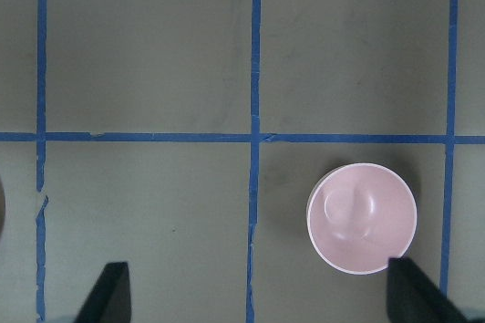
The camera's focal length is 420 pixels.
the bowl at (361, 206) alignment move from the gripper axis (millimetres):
right: 147; down: 82
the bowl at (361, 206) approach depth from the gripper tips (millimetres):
333
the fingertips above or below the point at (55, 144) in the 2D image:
below
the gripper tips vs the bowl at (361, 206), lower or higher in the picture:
lower
